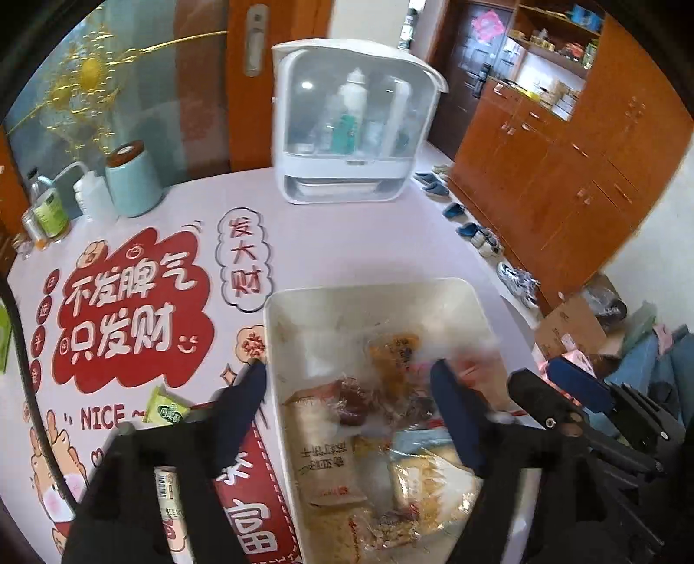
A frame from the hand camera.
Q1. From where the camera sits, does the point at (240,285) lie nearer than the point at (476,188)? (yes/no)
A1. Yes

Q2. Work out how far the point at (198,117) is from the camera's viewpoint.
A2. 39.0 cm

Q3. Give an estimate of the distance between the point at (230,472) and the point at (240,285).
A3. 23.5 cm

Q4. What's the range from the camera to the point at (438,152)?
A4. 234.8 cm

Q5. Range to the point at (195,178)?
A5. 50.6 cm

Q6. How far off is the point at (198,117) from the point at (476,188)?
A6. 180.3 cm

Q7. I'd like the distance from the camera to the point at (453,191).
A7. 185.3 cm

Q8. What depth does the camera see the point at (230,472) at?
A8. 21.3 cm

